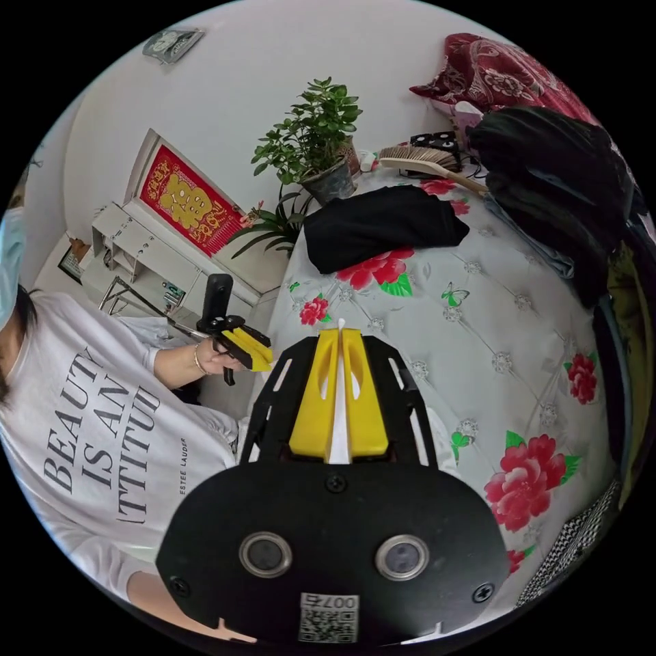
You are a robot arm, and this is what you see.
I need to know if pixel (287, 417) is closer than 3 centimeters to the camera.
No.
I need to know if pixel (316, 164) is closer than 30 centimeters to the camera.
No.
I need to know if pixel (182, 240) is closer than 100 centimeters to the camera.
No.
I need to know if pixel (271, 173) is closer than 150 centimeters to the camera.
Yes.
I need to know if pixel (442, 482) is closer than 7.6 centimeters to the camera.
Yes.
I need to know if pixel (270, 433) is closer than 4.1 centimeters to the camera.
No.
